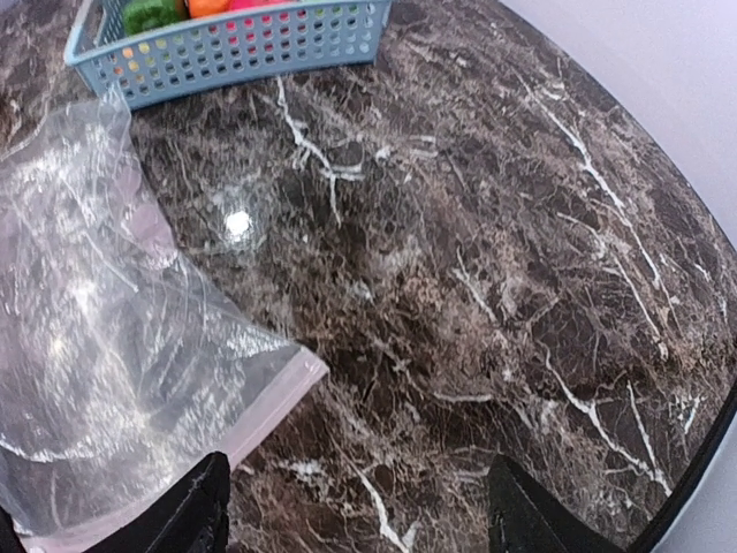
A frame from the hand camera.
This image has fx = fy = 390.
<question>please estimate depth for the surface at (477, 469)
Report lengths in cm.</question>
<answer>23.3</answer>
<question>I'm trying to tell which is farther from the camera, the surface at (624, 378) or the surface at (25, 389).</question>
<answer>surface at (624, 378)</answer>
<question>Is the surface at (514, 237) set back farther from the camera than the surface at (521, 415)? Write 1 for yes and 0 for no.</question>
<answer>1</answer>
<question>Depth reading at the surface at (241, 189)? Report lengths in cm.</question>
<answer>29.0</answer>
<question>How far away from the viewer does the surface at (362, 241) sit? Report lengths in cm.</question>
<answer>28.3</answer>
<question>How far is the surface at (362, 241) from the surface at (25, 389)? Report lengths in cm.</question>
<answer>28.6</answer>
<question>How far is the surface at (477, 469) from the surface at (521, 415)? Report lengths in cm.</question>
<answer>4.9</answer>
